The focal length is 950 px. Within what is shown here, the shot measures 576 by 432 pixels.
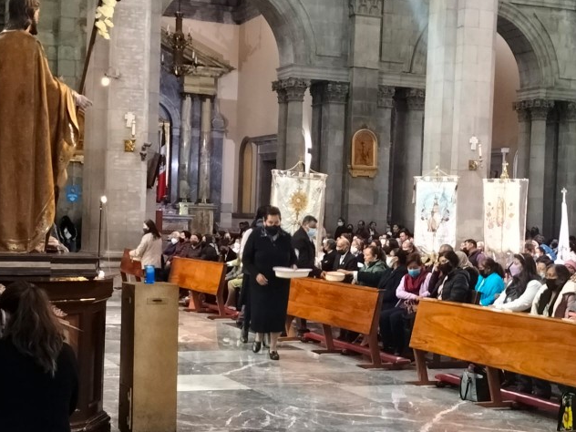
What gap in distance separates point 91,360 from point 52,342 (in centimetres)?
295

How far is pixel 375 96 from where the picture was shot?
26178mm

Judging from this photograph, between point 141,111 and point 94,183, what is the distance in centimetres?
154

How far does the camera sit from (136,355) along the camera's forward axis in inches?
265

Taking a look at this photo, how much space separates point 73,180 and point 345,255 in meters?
10.3

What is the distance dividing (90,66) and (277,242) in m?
7.69

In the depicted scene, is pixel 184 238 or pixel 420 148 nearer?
pixel 184 238

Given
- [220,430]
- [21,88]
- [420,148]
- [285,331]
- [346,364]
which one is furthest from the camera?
[420,148]

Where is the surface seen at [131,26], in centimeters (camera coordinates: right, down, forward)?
(-276, -334, 1675)

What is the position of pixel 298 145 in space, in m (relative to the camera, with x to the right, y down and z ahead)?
(0.29, -1.97, 26.54)

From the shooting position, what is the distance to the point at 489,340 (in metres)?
8.64

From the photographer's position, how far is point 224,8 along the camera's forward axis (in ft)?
117

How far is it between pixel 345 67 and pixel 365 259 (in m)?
14.2

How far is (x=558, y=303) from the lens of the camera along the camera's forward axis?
971cm

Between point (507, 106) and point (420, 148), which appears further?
point (507, 106)

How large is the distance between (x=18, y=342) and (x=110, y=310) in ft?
38.2

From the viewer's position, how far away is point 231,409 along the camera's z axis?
8.12 m

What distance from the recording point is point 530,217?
28.5m

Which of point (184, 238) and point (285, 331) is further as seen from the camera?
point (184, 238)

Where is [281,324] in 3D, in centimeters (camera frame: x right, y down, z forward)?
(-8, 125, 1097)

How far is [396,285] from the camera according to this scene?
1179 centimetres

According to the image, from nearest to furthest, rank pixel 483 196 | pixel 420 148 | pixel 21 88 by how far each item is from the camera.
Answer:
1. pixel 21 88
2. pixel 483 196
3. pixel 420 148

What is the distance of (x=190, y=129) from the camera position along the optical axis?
3345 cm
